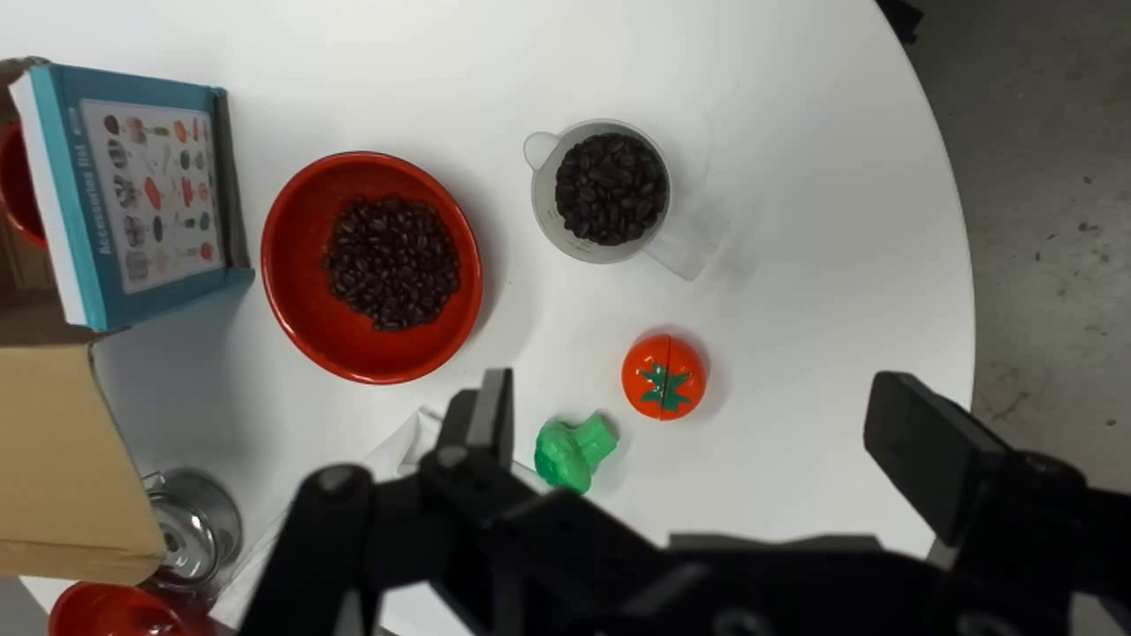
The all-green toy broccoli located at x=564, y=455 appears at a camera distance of 46.0cm.
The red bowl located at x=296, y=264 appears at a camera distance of 48.3cm.
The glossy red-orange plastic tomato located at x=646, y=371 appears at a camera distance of 43.9cm.
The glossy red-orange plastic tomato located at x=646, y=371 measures 5.8cm across.
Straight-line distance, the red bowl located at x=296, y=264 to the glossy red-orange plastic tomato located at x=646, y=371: 27.0cm.
